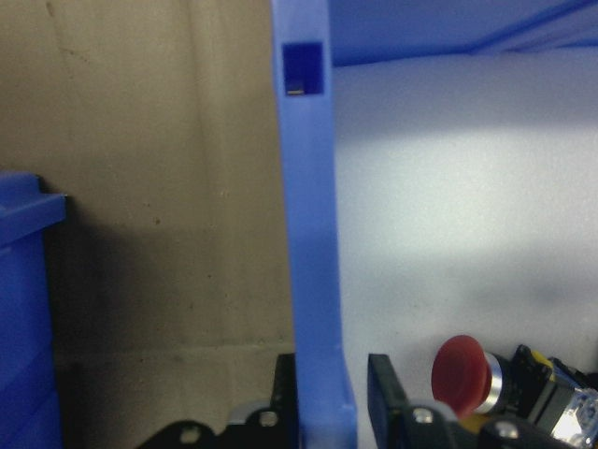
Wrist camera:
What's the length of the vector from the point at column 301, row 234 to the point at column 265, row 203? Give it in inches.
5.4 inches.
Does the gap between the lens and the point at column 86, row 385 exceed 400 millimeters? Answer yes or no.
No.
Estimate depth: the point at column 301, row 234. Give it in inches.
3.7 inches.
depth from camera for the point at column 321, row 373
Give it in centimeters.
10.4 centimeters.
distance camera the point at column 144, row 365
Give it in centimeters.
24.8 centimeters.
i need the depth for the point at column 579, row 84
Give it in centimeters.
20.1 centimeters.
